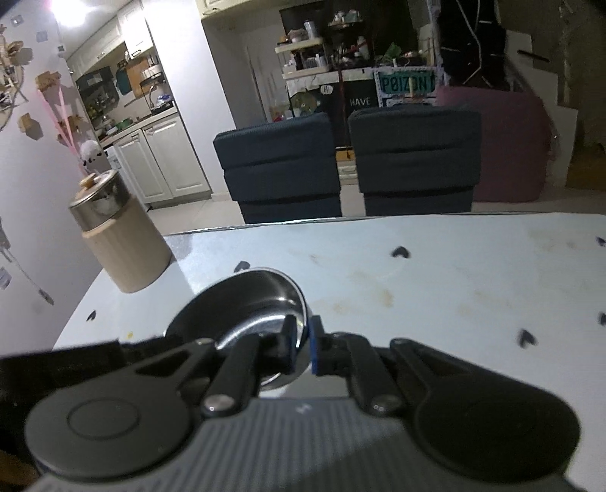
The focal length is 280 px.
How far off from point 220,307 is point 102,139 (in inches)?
134.34

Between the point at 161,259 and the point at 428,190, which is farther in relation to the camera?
the point at 428,190

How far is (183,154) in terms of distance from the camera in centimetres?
218.8

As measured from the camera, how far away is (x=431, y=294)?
1.144ft

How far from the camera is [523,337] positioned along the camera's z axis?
0.26 m

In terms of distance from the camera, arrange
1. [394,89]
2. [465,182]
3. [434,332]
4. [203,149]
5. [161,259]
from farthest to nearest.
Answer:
[203,149]
[394,89]
[465,182]
[161,259]
[434,332]

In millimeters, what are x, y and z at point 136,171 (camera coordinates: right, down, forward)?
(-1730, -892, 2394)

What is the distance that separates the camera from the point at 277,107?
2.19 metres

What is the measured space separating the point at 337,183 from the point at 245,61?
1.88m

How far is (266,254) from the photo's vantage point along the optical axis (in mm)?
487

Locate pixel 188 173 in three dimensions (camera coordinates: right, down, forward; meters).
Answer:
(-1.059, -0.771, 2.313)

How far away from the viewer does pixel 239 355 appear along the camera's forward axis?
0.08 metres

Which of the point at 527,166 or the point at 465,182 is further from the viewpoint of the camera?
the point at 527,166

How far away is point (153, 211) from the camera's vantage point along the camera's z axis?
2684mm

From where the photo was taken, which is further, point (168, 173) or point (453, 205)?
point (168, 173)

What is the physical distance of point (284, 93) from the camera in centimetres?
209.9

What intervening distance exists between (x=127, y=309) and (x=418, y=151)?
0.82 m

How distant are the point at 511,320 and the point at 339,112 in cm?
187.2

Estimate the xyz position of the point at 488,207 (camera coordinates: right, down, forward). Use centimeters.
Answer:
(123.4, -34.5, 158.9)

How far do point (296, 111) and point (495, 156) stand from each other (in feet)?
4.67

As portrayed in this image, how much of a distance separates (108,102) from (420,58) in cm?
325.8

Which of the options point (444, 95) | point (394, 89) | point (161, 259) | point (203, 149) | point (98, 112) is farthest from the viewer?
point (98, 112)

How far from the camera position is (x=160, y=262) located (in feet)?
1.66
